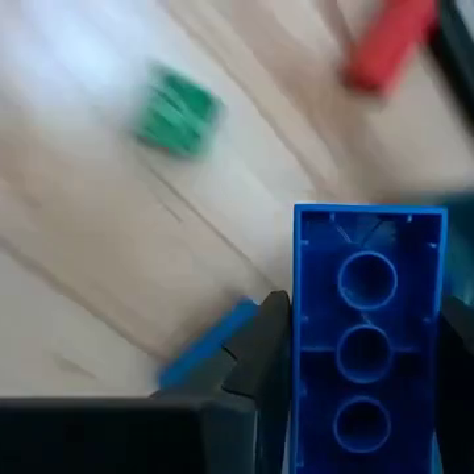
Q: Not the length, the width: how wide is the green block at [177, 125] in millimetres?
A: 31mm
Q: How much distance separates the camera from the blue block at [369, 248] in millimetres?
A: 88mm
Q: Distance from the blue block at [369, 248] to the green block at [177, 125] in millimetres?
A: 134mm
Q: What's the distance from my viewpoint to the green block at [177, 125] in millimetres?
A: 190mm
